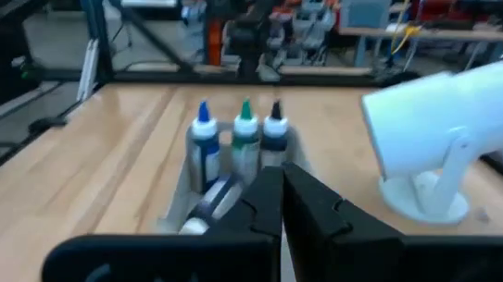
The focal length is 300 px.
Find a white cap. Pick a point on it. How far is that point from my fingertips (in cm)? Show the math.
Where the fingertips would meet: pixel (280, 172), depth ≈ 10.9 cm
White cap: pixel (275, 126), depth ≈ 34.5 cm
Forward = object depth − fingertip depth = 34.5 − 10.9 = 23.6 cm
Right of the fingertips ≈ 1.7 cm
Down from the fingertips ≈ -1.3 cm
Total distance = √(forward² + right² + down²) = √(23.6² + 1.7² + (-1.3)²) = 23.7 cm
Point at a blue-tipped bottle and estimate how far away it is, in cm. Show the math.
Location: (204, 128)
Edges: (194, 147), (219, 147)
Size in the image = 219 − 194 = 25 px
True size ≈ 2.7 cm
Depth = focal length × true size / size in the image = 300 × 2.7 / 25 = 32.4 cm
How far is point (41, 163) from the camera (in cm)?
43.3
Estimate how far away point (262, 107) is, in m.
0.64
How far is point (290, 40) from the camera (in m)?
2.28
